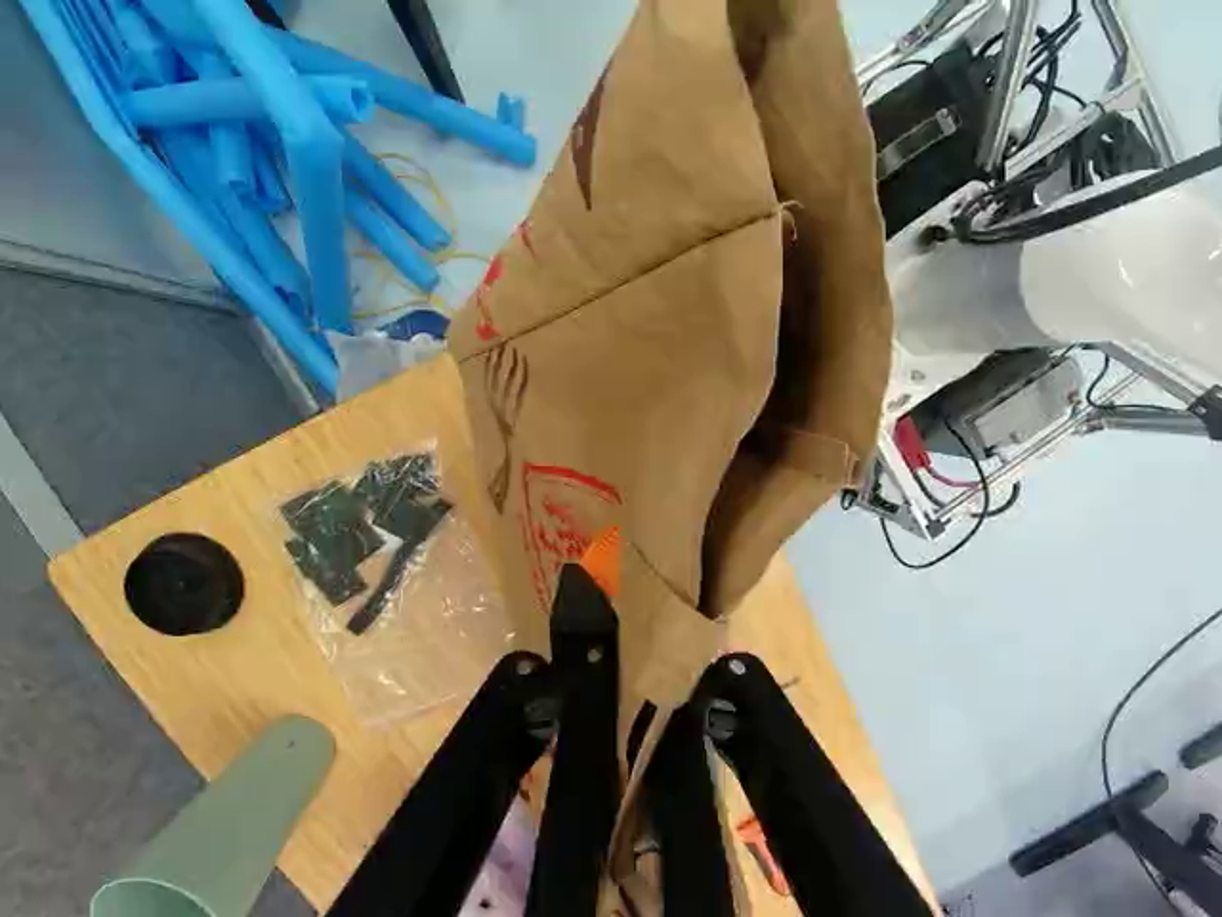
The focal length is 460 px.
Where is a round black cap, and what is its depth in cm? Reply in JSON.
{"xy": [186, 583], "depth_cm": 37.8}
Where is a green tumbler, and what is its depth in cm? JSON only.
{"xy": [237, 822], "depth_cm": 31.5}
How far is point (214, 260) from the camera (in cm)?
79.4
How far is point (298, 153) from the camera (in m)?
0.58
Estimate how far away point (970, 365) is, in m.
0.56
